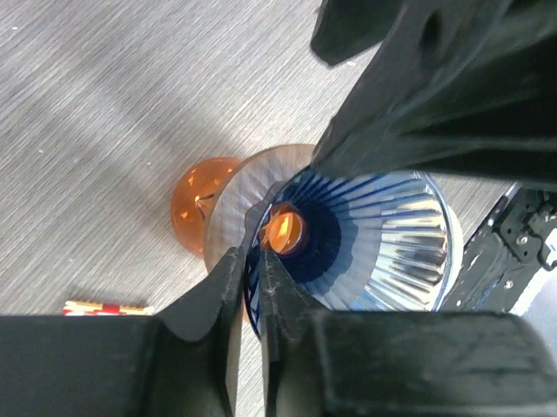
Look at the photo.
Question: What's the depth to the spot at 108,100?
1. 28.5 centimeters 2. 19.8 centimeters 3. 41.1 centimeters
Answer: 1

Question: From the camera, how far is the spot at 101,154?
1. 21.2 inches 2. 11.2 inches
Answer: 2

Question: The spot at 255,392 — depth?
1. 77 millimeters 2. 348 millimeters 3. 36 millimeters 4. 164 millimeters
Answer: 2

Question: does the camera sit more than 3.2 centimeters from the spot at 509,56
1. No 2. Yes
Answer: 2

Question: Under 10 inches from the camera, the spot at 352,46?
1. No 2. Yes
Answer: 2

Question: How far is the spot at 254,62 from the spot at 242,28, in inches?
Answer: 1.2 inches.

